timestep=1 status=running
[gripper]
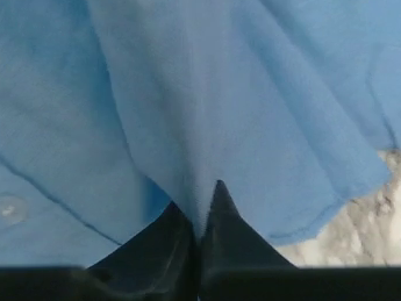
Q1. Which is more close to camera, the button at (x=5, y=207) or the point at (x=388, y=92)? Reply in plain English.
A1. Comparing the button at (x=5, y=207) and the point at (x=388, y=92), the smaller distance from the camera belongs to the button at (x=5, y=207).

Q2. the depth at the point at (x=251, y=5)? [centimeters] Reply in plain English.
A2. The point at (x=251, y=5) is at a depth of 20.7 cm.

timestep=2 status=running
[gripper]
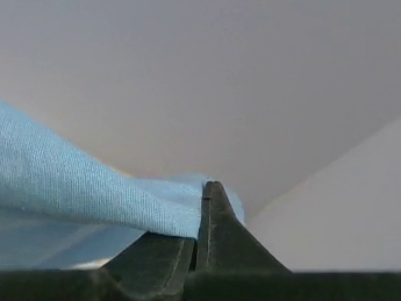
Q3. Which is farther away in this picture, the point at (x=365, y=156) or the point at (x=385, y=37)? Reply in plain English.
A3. Of the two, the point at (x=365, y=156) and the point at (x=385, y=37), the farther is the point at (x=365, y=156).

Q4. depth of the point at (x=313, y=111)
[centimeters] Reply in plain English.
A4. In this image, the depth of the point at (x=313, y=111) is roughly 54.7 cm.

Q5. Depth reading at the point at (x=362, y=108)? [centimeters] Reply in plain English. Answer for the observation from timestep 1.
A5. The camera sees the point at (x=362, y=108) at a depth of 22.6 cm.

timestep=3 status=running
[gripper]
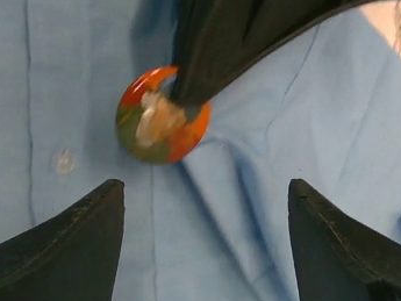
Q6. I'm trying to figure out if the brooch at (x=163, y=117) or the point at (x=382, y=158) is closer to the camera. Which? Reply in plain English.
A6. From the camera's viewpoint, the closer of the brooch at (x=163, y=117) and the point at (x=382, y=158) is the brooch at (x=163, y=117).

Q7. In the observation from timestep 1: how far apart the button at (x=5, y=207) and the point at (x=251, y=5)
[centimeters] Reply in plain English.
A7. The straight-line distance between the button at (x=5, y=207) and the point at (x=251, y=5) is 13.9 cm.

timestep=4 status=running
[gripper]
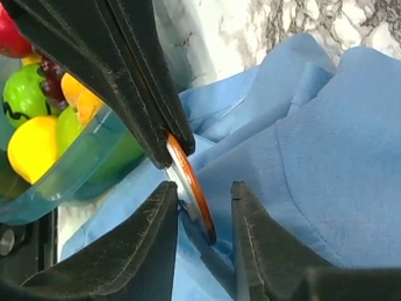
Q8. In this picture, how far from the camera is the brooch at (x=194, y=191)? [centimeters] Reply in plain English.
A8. As far as I can tell, the brooch at (x=194, y=191) is 14.3 cm from the camera.

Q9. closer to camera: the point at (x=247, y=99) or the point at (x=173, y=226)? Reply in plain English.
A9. In this photo, of the point at (x=247, y=99) and the point at (x=173, y=226), the one closer to the camera is the point at (x=173, y=226).

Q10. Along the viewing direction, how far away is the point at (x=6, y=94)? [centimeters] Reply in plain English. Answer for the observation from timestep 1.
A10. The point at (x=6, y=94) is at a depth of 19.1 cm.

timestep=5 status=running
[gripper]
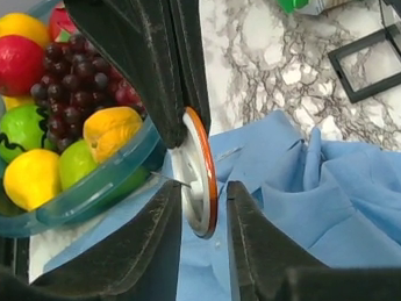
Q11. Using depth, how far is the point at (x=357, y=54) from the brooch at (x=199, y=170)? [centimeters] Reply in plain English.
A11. In the real scene, the point at (x=357, y=54) and the brooch at (x=199, y=170) are separated by 39.4 cm, point to point.

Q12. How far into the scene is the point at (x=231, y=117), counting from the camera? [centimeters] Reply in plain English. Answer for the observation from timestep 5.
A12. The camera depth at the point at (x=231, y=117) is 50.9 cm.

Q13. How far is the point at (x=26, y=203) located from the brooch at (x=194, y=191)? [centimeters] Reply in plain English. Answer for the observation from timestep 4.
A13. The straight-line distance between the point at (x=26, y=203) and the brooch at (x=194, y=191) is 27.9 cm.

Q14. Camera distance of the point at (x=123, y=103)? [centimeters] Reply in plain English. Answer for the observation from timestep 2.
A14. The estimated depth of the point at (x=123, y=103) from the camera is 60.3 cm.

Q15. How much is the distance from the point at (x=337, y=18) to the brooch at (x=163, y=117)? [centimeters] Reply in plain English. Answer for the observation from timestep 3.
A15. The direct distance between the point at (x=337, y=18) and the brooch at (x=163, y=117) works out to 16.6 cm.

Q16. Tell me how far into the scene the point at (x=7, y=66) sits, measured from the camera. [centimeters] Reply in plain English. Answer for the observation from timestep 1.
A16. Along the camera's viewing axis, the point at (x=7, y=66) is 19.1 cm out.

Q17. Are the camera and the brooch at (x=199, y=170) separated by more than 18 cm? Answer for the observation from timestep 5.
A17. Nope

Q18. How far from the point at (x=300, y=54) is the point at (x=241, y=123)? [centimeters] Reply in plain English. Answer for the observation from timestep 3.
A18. From the point at (x=241, y=123) to the point at (x=300, y=54) it is 6.2 cm.

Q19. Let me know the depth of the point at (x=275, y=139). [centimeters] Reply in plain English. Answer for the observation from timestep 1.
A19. The point at (x=275, y=139) sits 21.4 cm from the camera.

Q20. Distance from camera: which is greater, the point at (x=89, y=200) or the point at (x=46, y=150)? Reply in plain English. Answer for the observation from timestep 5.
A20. When the point at (x=89, y=200) and the point at (x=46, y=150) are compared by camera distance, the farther is the point at (x=46, y=150).

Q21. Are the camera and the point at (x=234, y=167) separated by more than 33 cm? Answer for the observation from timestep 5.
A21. Yep

